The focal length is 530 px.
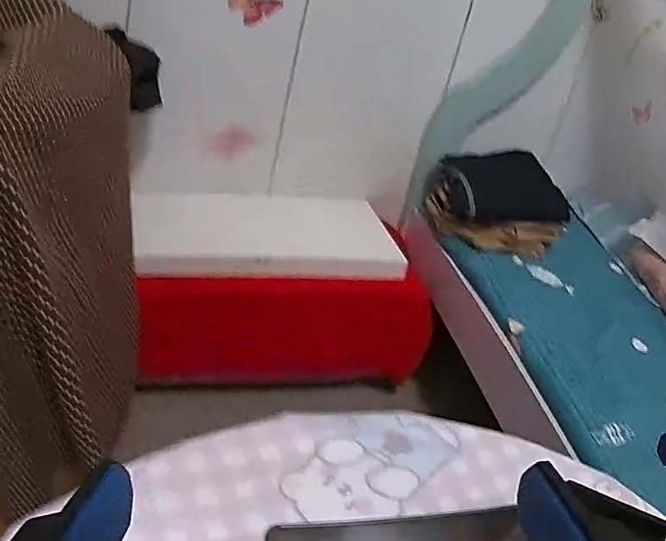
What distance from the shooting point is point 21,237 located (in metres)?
0.458

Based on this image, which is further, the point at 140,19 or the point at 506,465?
the point at 140,19

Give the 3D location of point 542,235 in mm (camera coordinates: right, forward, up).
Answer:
(527, 1255, 95)

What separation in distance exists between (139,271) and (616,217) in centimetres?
135.3

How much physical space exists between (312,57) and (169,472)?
3.564 ft

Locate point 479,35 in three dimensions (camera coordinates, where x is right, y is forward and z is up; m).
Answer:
(0.371, 1.220, 0.606)

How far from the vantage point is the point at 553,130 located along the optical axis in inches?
55.81

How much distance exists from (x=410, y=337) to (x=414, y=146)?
1.661 feet

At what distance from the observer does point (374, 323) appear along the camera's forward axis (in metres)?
1.202

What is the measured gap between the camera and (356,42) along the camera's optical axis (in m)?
1.180

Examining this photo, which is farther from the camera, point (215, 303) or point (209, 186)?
point (209, 186)

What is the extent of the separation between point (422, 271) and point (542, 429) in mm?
580

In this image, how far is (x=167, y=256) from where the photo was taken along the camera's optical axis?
103.6cm

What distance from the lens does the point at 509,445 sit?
14.28 inches

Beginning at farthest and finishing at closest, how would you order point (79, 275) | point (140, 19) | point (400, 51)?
point (400, 51) > point (140, 19) > point (79, 275)

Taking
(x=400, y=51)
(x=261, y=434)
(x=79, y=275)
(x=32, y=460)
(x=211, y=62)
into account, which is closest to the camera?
(x=261, y=434)

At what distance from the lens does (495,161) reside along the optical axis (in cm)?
127.6

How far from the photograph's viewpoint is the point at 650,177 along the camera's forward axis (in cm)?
158.3

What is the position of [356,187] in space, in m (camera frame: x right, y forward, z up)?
(0.063, 1.399, 0.222)

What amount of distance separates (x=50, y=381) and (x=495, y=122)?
4.081ft

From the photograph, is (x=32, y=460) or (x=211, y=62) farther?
(x=211, y=62)

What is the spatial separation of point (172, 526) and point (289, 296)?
84.2cm

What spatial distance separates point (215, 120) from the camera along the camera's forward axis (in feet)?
3.971
